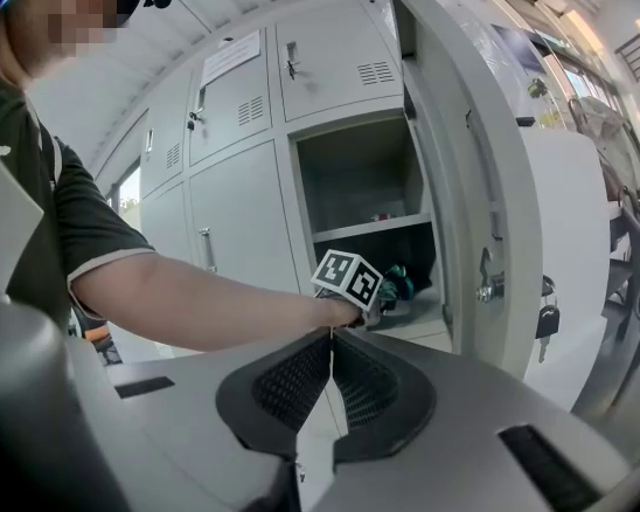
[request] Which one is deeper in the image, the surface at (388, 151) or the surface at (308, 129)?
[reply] surface at (388, 151)
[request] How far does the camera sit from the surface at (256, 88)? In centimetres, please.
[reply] 31.2
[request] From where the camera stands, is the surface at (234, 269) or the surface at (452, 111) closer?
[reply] surface at (452, 111)
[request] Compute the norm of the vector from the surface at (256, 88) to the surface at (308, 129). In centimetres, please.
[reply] 20.2
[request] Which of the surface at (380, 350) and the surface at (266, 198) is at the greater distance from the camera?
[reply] surface at (266, 198)
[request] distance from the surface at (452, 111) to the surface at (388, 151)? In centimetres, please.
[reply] 43.2
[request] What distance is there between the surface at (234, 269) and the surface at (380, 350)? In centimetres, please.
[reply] 38.6
